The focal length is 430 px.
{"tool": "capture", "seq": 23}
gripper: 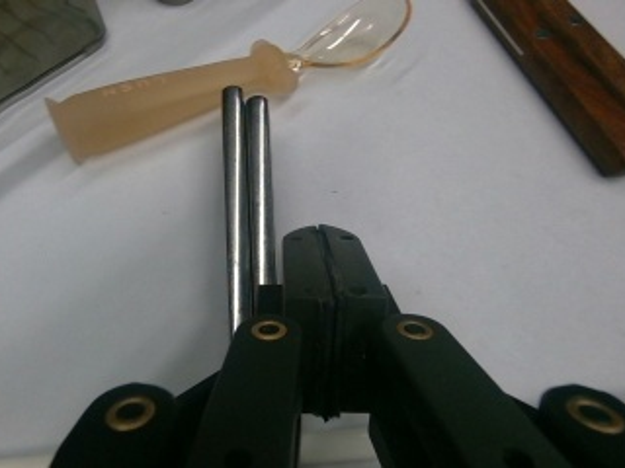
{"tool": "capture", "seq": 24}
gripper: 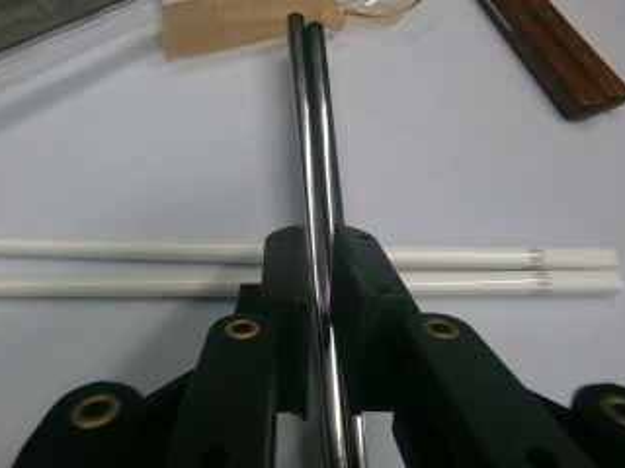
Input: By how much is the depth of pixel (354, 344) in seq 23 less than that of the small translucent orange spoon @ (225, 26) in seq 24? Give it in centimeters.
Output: 9.5 cm
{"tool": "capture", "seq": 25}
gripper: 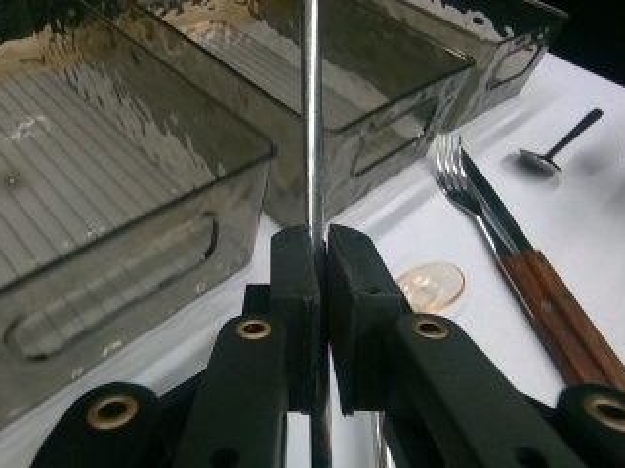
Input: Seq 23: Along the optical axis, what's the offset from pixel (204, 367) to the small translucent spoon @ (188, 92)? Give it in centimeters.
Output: 2.6 cm
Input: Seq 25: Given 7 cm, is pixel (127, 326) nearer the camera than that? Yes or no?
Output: No
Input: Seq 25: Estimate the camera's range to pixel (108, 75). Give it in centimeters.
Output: 25.1 cm
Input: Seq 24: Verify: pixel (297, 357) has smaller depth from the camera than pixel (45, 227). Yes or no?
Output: Yes
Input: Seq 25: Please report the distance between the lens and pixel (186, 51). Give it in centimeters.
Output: 23.2 cm
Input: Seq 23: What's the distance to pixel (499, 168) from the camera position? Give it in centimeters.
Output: 15.2 cm
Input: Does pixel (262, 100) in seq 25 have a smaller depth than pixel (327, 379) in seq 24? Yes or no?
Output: No
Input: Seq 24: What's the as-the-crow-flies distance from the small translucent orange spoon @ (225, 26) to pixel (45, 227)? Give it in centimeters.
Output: 10.5 cm
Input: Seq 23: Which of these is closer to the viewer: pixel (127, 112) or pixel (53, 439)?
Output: Pixel (53, 439)
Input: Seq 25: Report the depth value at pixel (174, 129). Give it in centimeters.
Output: 22.9 cm
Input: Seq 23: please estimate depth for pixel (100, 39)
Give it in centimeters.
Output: 15.7 cm
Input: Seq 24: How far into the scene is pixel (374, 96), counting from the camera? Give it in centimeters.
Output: 18.4 cm
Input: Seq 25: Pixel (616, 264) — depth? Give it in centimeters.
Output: 30.6 cm
